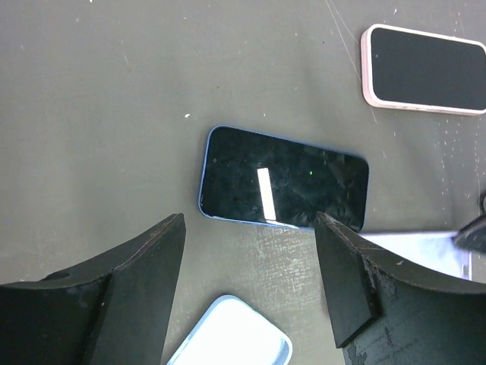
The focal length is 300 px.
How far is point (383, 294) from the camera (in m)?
0.07
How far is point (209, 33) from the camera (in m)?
0.24
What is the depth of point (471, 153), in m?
0.31
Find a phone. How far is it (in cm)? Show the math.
Position in the image: (415, 70)
Opposite edges: (420, 111), (426, 32)
Size in pixels = √((426 - 420)² + (111 - 32)²) = 79 px
True size ≈ 7.9 cm
Distance = focal length · true size / size in pixels = 300 · 7.9 / 79 = 30.0 cm
